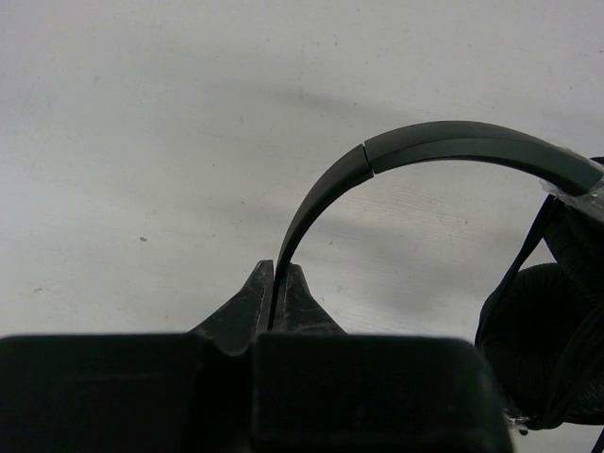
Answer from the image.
Query: What is the Euclidean distance between the spot at pixel (x=381, y=15) and the spot at pixel (x=280, y=94) (m)?
Result: Straight line: 0.127 metres.
Query: Tell me the distance between the camera and the spot at pixel (x=554, y=103). Measure in m.
Result: Approximately 0.357 metres.
Query: Of the spot at pixel (x=22, y=237) and the spot at pixel (x=403, y=149), which has the smaller depth?
Result: The spot at pixel (x=403, y=149), I think.
Query: From where this photo was taken, how far away is the spot at pixel (x=280, y=94) (m)?
Result: 0.366 metres from the camera.
Query: distance between the spot at pixel (x=403, y=149) and the spot at pixel (x=477, y=297) (m)?
Result: roughly 0.300 metres
Query: Can you estimate how far the spot at pixel (x=22, y=237) is from the spot at pixel (x=53, y=43) (m)?
Result: ~0.201 metres
